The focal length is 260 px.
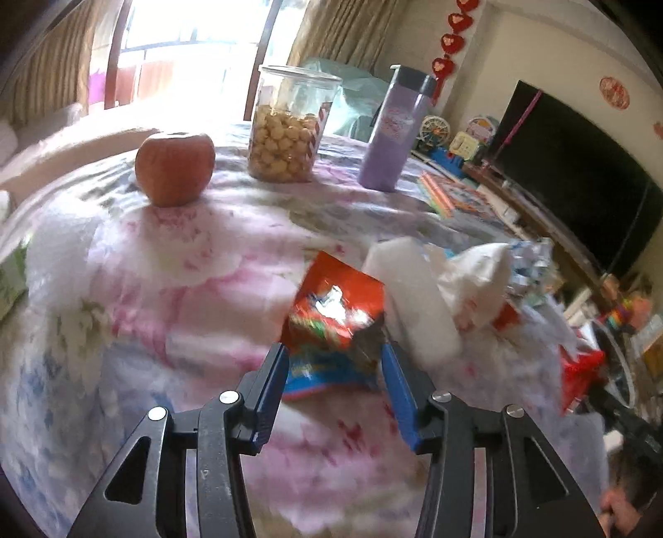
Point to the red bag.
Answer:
(579,373)

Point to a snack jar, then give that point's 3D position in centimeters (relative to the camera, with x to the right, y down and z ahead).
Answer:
[286, 133], at (-4.8, -15.1, 22.0)

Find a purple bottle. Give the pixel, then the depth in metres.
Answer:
(393, 137), 0.261 metres

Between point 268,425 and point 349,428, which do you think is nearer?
point 268,425

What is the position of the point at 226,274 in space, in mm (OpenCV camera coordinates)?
(-73, -9, 164)

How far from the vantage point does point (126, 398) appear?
92 millimetres

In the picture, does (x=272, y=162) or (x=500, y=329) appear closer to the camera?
(x=500, y=329)

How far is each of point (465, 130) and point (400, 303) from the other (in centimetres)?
177.0

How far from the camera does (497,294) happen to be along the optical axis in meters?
0.165

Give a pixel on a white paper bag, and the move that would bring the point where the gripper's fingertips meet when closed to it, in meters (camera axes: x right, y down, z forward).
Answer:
[477,272], offset (0.100, -0.045, 0.034)

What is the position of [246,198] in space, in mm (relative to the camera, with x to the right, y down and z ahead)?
(-86, -87, 233)

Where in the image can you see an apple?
(174, 165)

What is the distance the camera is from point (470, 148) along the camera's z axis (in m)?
1.233

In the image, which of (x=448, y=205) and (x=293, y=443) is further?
(x=448, y=205)

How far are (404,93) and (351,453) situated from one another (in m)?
0.334

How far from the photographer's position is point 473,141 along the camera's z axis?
1212mm

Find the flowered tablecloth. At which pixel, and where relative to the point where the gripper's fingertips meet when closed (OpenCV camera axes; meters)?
(166, 289), offset (-0.109, -0.033, 0.013)

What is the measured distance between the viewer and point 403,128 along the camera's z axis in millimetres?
250

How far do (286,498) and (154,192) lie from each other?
240mm

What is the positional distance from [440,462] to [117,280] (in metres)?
0.201

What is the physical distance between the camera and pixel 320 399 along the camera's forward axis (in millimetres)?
124

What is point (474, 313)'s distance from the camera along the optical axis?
0.552 ft

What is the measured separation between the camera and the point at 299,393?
120 mm
